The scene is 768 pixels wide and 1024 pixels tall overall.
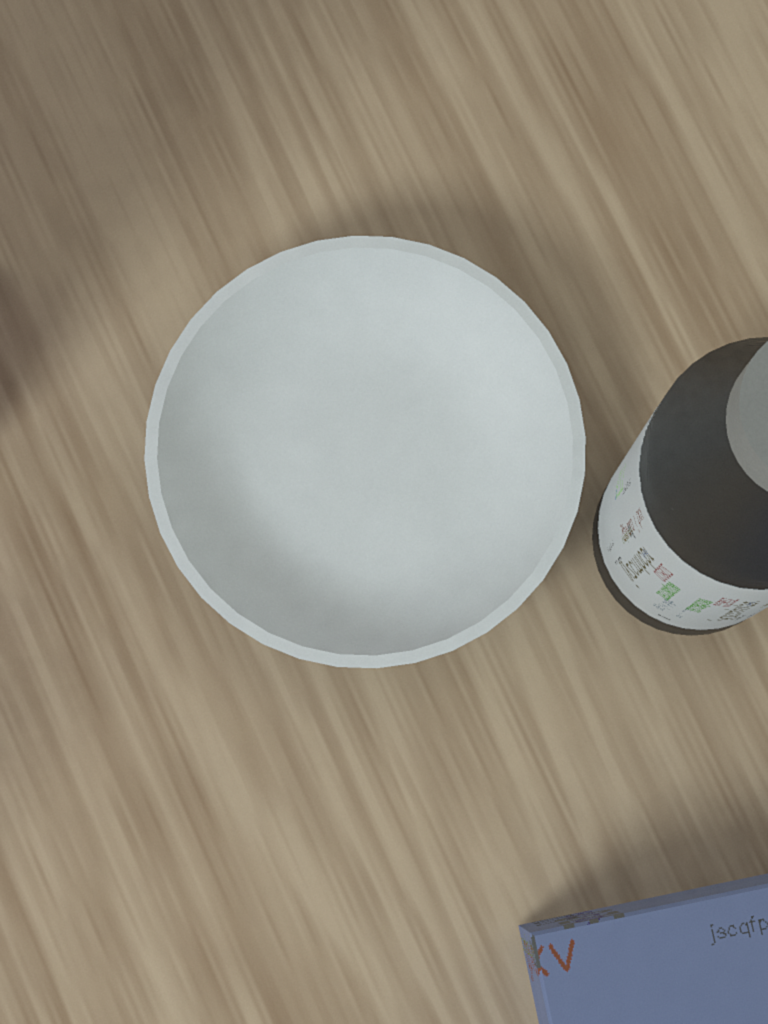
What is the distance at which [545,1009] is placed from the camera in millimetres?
426

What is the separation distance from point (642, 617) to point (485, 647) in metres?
0.039

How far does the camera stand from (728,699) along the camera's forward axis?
0.473 meters

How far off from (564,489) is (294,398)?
7.2 cm

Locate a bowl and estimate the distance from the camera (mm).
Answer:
(365, 452), 479 mm

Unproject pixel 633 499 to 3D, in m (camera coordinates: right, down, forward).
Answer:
(0.052, -0.003, 0.402)

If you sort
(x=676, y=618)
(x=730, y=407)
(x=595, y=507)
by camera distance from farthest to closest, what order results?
(x=595, y=507)
(x=676, y=618)
(x=730, y=407)

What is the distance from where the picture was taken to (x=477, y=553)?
0.472 m

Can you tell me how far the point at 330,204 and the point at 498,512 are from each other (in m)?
0.092

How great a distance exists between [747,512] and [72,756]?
19.4 centimetres

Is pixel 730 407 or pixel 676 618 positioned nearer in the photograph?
pixel 730 407

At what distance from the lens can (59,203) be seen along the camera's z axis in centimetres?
49.4

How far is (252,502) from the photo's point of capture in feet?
1.564

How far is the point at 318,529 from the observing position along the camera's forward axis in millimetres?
476

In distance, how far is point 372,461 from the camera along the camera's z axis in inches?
18.86

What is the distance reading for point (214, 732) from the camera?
0.472 meters

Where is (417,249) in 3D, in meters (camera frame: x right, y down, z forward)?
(0.008, -0.064, 0.470)

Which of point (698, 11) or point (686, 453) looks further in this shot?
point (698, 11)
